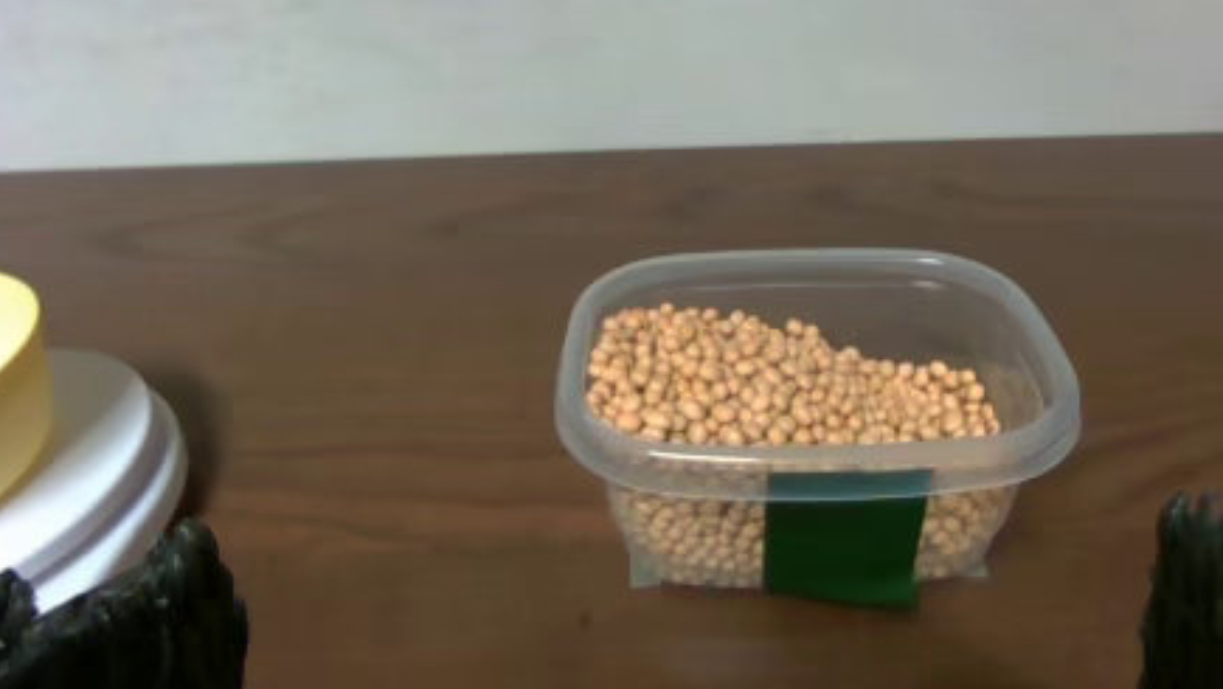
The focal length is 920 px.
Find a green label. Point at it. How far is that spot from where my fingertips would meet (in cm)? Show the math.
Where the fingertips would meet: pixel (673, 626), depth ≈ 9.5 cm
Green label: pixel (842, 538), depth ≈ 26.6 cm
Ahead = object depth - fingertip depth = 26.6 - 9.5 = 17.1 cm
Right of the fingertips ≈ 4.9 cm
Down from the fingertips ≈ 3.7 cm
Distance = √(ahead² + right² + down²) = √(17.1² + 4.9² + 3.7²) = 18.2 cm
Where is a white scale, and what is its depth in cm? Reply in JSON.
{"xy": [74, 524], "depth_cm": 28.4}
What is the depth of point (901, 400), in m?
0.29
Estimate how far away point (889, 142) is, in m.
0.61
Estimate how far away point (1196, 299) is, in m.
0.44
